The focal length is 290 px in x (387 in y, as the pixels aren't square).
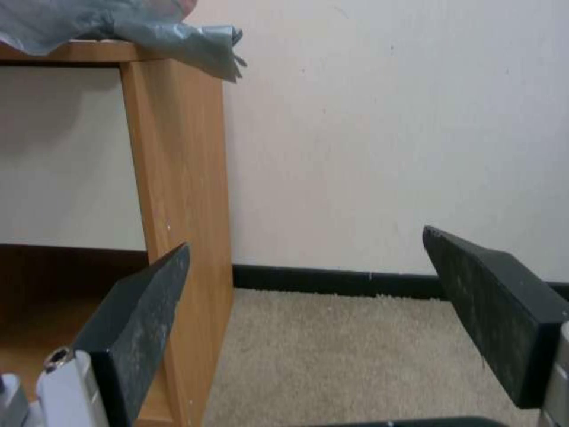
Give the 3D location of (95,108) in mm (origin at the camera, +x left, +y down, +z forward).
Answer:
(193, -77, 288)

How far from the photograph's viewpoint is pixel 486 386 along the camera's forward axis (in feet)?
1.934

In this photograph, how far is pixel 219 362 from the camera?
60.5cm

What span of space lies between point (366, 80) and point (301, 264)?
0.370 m

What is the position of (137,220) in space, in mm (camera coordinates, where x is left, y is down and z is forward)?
(171, 8, 329)

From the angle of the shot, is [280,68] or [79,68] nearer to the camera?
[79,68]

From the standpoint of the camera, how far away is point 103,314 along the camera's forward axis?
0.082 metres

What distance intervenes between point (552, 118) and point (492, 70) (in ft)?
0.556

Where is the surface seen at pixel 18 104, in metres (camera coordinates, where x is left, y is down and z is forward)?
(0.273, -0.081, 0.291)

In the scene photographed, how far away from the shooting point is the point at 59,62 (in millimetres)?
273

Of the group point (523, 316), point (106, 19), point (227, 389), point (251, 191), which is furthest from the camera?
point (251, 191)

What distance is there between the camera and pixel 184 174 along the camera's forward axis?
401 mm

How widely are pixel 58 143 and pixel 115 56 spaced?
109mm

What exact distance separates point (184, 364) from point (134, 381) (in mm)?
379

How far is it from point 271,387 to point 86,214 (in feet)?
1.329

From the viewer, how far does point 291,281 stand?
2.550 feet

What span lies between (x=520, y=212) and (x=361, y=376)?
50.0 centimetres

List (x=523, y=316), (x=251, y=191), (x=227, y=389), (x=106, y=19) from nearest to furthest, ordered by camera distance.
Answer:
(x=523, y=316) < (x=106, y=19) < (x=227, y=389) < (x=251, y=191)

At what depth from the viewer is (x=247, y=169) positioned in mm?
682

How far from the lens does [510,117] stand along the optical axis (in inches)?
24.99

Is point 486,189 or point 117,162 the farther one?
point 486,189

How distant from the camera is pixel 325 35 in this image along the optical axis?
0.592 meters

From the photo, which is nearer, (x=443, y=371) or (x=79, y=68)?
(x=79, y=68)
